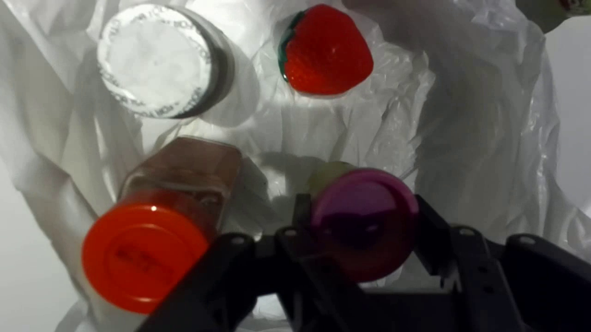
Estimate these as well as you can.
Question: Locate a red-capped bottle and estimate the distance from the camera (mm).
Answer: x=155, y=233, 110 mm

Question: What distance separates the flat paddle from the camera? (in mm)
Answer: I can't spot any flat paddle.

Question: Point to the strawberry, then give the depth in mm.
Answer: x=325, y=50, 164 mm

